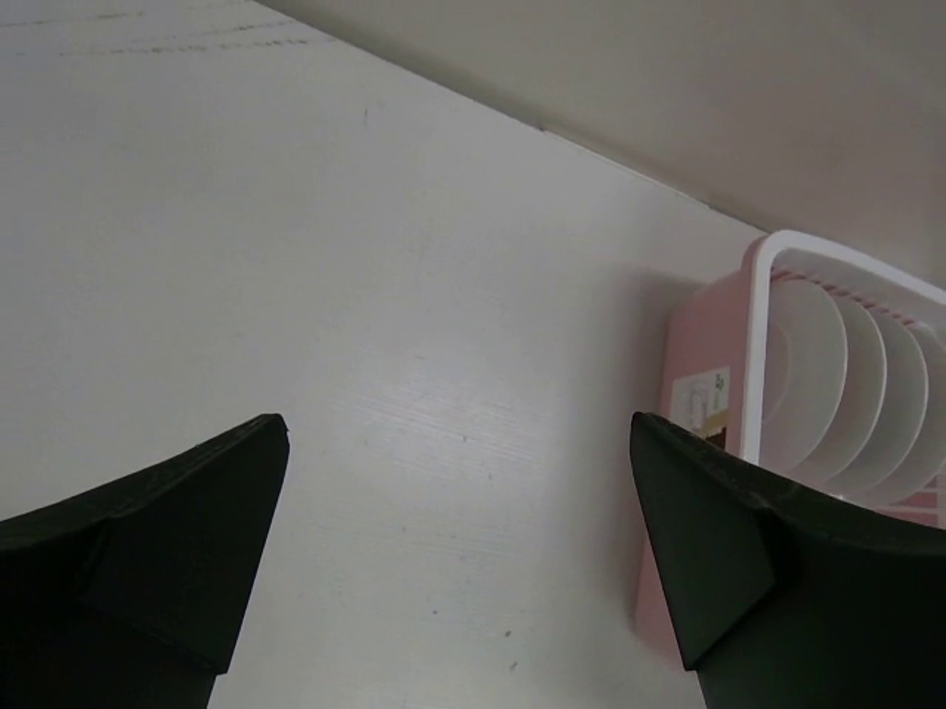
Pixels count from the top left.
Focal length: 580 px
Query: Is the dish rack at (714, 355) on the gripper's right or left side?
Result: I'm going with right.
Query: Along the approach axis only, how far from the fingertips to the dish rack?
Result: 253 mm ahead.
